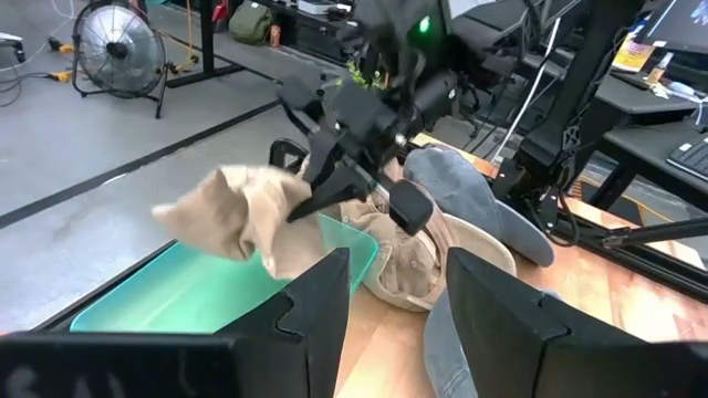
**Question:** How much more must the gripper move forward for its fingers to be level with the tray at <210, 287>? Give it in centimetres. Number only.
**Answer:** 25.9

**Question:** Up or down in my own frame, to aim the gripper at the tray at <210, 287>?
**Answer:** down

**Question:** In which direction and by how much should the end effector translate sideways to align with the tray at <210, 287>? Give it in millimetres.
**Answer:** left: 182

